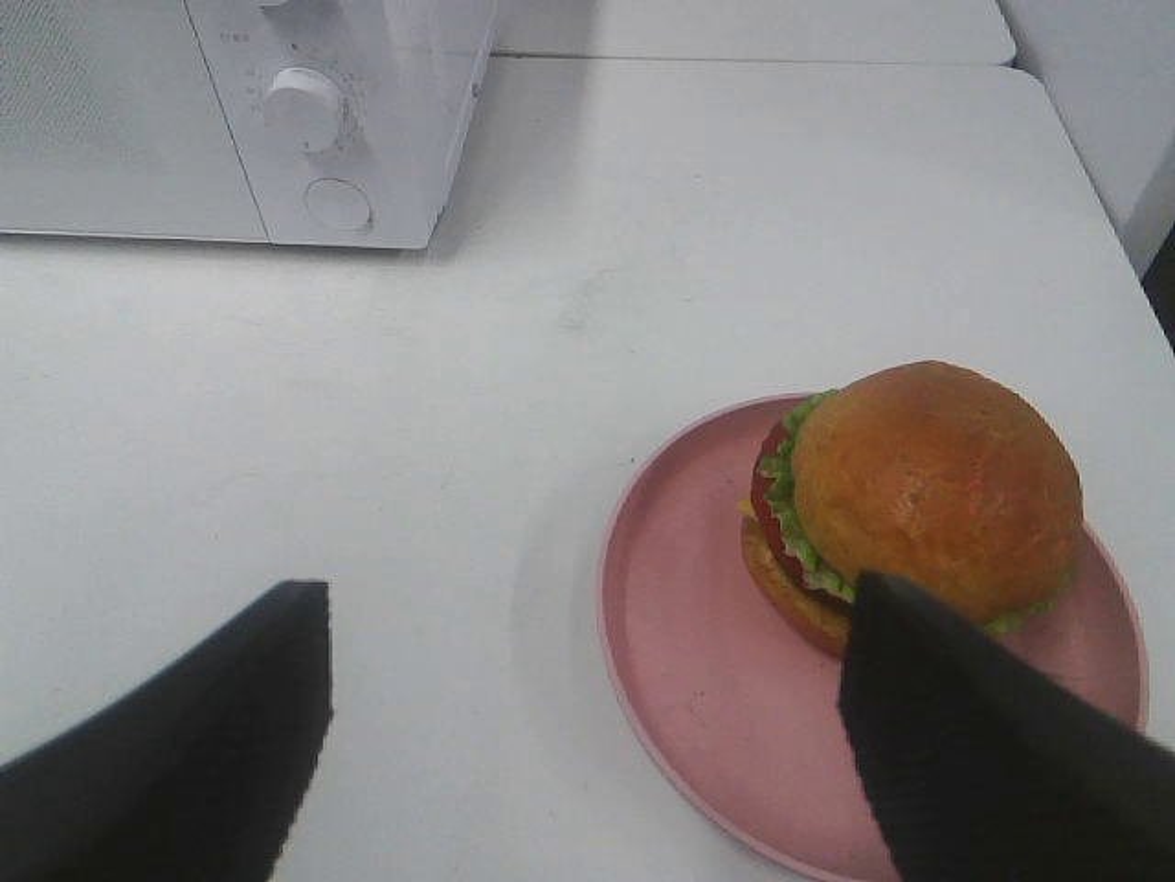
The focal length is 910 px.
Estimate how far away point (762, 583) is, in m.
0.374
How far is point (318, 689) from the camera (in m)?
0.114
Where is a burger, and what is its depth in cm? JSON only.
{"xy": [918, 487], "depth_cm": 31.0}
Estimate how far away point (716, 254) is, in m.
0.544
